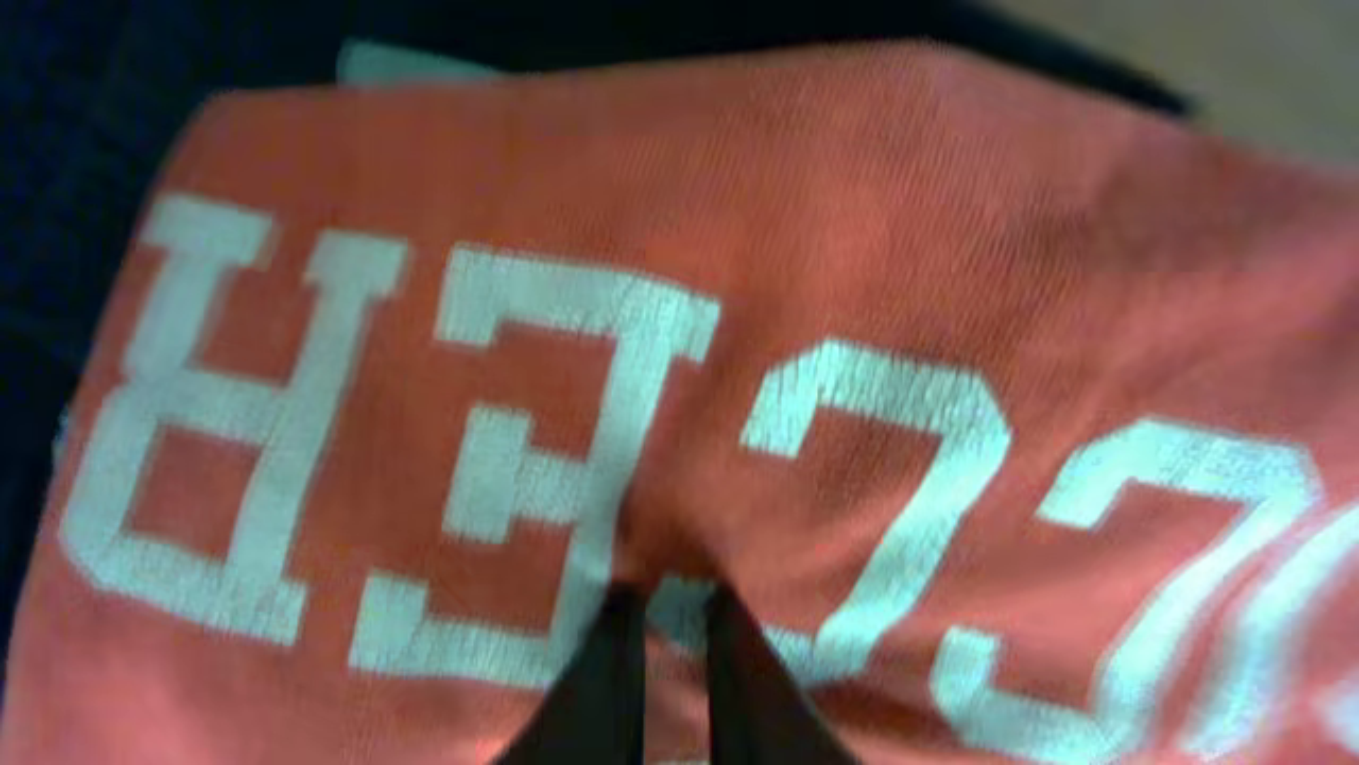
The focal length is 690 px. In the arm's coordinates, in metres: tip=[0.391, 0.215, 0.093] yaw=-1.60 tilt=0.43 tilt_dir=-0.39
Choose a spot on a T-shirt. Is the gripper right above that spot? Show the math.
T-shirt: at (846, 330)
Going straight down, the gripper lands at: (675, 628)
Gap right in the picture ~ 0.021 m
Gap up in the picture ~ 0.042 m
Picture right, in the arm's axes = (cos(yaw), sin(yaw)) = (cos(-1.60), sin(-1.60)) = (-0.029, -1.000)
Picture up, in the arm's axes = (-sin(yaw), cos(yaw)) = (1.000, -0.029)
Move = gap right * picture right + gap up * picture up = 0.021 * (-0.029, -1.000) + 0.042 * (1.000, -0.029) = (0.041, -0.022) m
New position = tip + move = (0.391, 0.215) + (0.041, -0.022) = (0.432, 0.193) m
Length of the move = sqrt(0.041**2 + (-0.022)**2) = 0.047 m
Lined up (within 0.02 m)? 0.047 >= 0.02, so no
